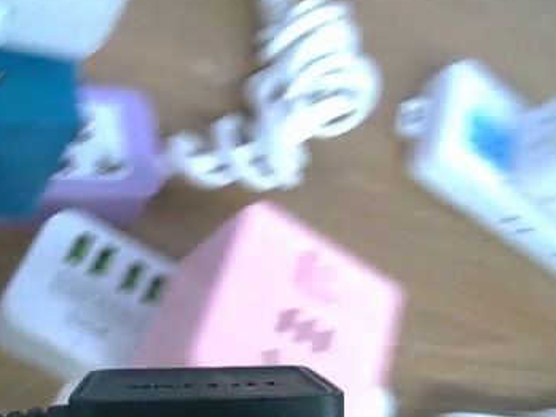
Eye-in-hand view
the point at (290, 322) range from camera	6.9 inches
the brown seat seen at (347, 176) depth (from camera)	not in the image
farther target (the point at (163, 148), the pink cube adapter seen at (274, 312))	the point at (163, 148)
the point at (187, 228) camera distance	11.0 inches
